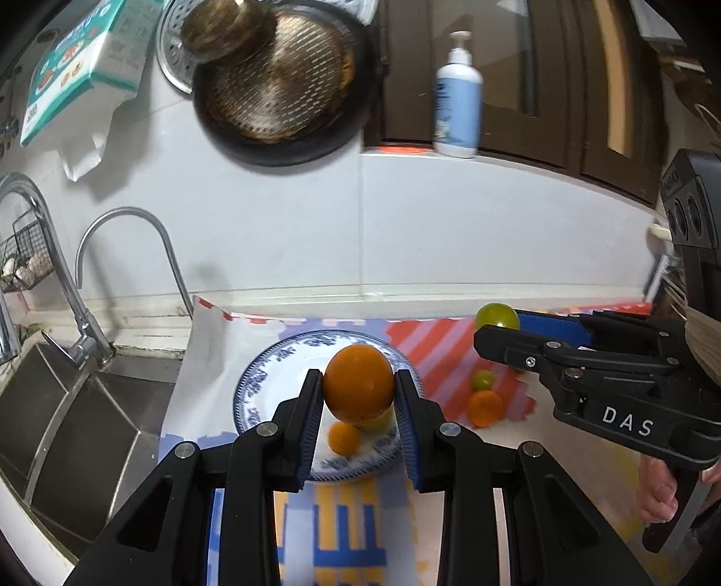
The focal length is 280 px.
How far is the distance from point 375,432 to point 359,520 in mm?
94

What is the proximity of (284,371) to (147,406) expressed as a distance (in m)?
0.227

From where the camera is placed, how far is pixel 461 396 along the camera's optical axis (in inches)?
12.09

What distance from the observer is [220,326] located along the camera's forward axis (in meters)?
0.357

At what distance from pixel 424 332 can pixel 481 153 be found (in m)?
0.292

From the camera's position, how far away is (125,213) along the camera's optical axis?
0.676 ft

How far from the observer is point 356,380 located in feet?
0.354

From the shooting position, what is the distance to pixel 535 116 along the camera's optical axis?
32.9 centimetres

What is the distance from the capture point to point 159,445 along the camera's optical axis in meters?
0.240

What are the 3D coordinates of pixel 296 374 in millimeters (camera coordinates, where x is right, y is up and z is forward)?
(-81, -102, 334)

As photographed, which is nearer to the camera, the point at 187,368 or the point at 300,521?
the point at 300,521

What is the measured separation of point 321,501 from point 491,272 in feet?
1.267

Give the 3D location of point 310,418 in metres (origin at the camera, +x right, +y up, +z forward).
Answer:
(-0.017, -0.043, 0.089)

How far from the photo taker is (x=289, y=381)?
0.325 m

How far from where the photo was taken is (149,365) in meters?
0.357

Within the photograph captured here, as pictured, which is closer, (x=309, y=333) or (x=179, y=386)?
(x=179, y=386)

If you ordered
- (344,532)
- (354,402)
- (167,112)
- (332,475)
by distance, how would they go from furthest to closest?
(167,112) → (332,475) → (344,532) → (354,402)

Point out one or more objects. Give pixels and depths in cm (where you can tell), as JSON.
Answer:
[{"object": "blue-patterned plate", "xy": [253, 390], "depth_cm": 30.3}, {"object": "sink", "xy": [74, 407]}, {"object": "yellowish fruit", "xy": [381, 419]}]
